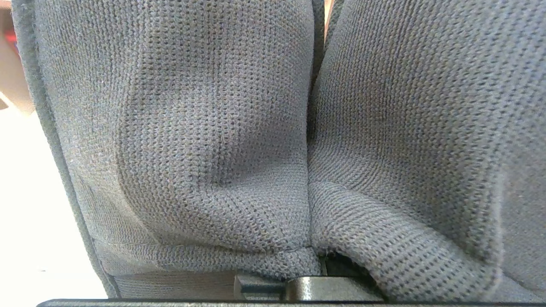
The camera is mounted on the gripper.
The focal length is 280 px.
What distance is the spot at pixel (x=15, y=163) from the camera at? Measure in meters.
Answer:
Around 0.766 m.
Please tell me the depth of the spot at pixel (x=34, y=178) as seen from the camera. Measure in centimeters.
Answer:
Roughly 74.8 cm from the viewpoint.
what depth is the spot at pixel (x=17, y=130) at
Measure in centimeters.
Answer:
Roughly 81.3 cm.
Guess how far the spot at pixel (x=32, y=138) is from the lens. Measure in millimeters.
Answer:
Roughly 802 mm from the viewpoint.
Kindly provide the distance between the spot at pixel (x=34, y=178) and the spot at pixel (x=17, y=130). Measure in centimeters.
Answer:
The distance is about 18.7 cm.
